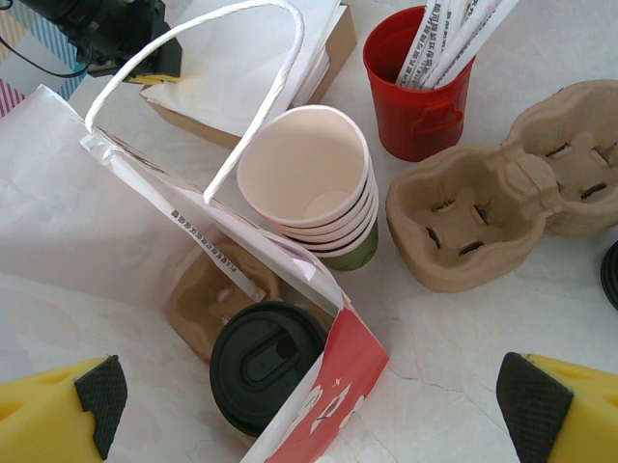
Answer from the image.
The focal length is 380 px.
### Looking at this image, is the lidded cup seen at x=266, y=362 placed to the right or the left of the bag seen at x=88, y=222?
Right

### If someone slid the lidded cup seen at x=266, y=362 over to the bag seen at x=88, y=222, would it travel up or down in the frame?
Up

